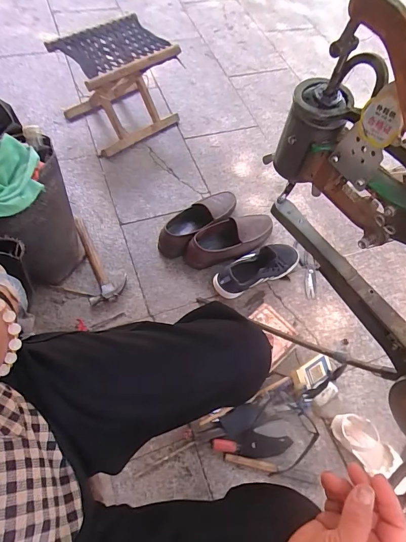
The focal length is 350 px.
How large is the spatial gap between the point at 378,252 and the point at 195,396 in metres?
0.862

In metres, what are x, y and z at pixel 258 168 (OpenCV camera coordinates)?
(0.195, -0.359, 1.219)

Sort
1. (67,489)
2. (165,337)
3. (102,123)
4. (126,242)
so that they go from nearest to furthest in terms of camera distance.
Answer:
(67,489)
(165,337)
(126,242)
(102,123)

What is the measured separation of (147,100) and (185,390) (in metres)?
1.330

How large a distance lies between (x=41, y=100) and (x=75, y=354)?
1290 millimetres

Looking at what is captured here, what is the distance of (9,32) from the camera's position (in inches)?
61.24

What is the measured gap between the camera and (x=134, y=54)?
1186mm

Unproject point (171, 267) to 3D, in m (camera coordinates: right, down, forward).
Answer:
(-0.087, -0.009, 0.966)

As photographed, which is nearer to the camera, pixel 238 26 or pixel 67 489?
pixel 67 489

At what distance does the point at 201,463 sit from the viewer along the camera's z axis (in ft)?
2.378

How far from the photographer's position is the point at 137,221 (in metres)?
1.056

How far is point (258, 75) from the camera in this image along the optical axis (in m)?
1.642

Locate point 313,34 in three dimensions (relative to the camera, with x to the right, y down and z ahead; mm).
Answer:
(565, -1210, 1770)

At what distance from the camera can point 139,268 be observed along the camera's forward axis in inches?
37.87

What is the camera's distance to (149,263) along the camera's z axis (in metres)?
0.972

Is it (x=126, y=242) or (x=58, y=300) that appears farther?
(x=126, y=242)

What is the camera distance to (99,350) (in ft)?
1.348

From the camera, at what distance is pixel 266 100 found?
1479 millimetres

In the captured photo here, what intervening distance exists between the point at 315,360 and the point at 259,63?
1548 mm

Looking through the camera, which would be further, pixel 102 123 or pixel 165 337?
pixel 102 123

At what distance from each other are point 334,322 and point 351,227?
0.336m

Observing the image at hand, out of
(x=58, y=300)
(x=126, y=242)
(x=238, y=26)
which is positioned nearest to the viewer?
(x=58, y=300)

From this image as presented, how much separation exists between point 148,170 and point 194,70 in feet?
2.918
